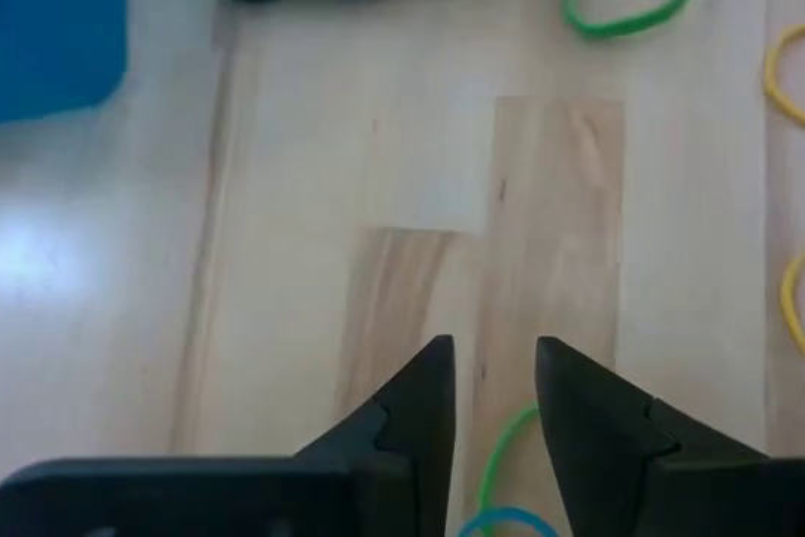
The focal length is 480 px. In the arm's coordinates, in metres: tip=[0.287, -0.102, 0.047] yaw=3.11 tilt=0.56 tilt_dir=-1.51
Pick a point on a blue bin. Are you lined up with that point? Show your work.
Blue bin: at (49, 44)
Where the gripper would land: (493, 363)
Offset right in the picture ~ -0.144 m
Offset up in the picture ~ 0.102 m
Picture right, in the arm's axes = (cos(yaw), sin(yaw)) = (cos(3.11), sin(3.11)) = (-1.000, 0.032)
Picture up, in the arm's axes = (-sin(yaw), cos(yaw)) = (-0.032, -1.000)
Move = offset right * picture right + offset up * picture up = -0.144 * (-1.000, 0.032) + 0.102 * (-0.032, -1.000) = (0.141, -0.107) m
New position = tip + move = (0.287, -0.102) + (0.141, -0.107) = (0.428, -0.209) m
Length of the move = sqrt(0.141**2 + (-0.107)**2) = 0.177 m
Lined up (within 0.02 m)? 0.177 >= 0.02, so no
